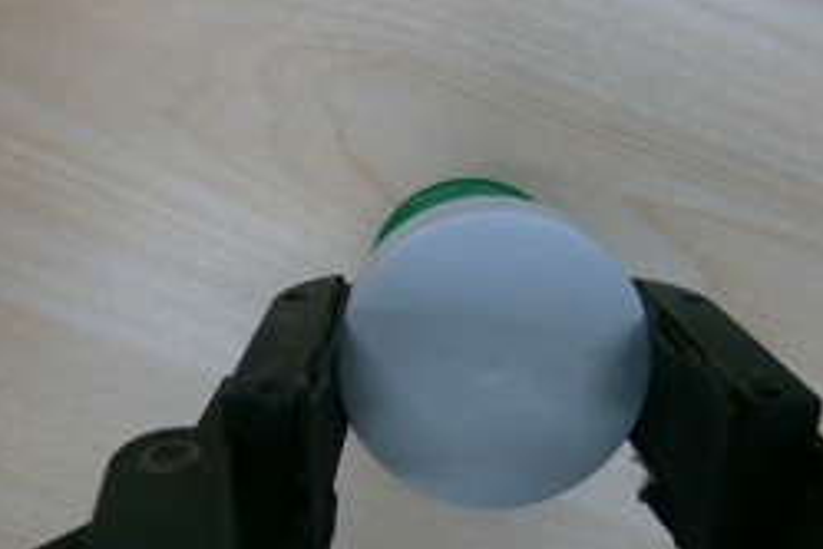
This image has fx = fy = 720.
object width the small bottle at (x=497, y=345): 3.9 cm
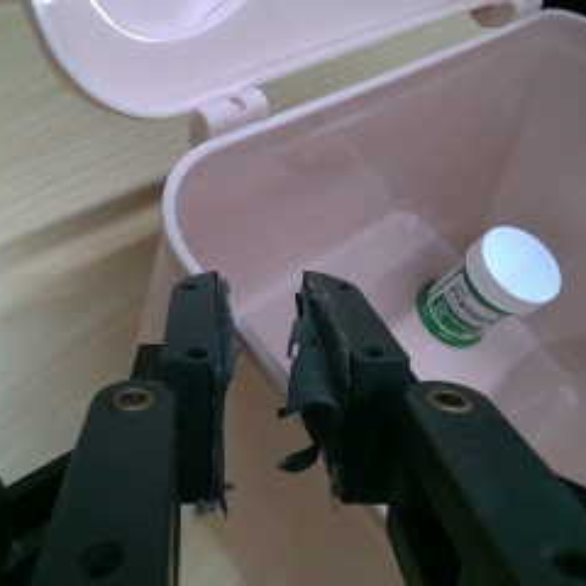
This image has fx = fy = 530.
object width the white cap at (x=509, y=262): 3.7 cm
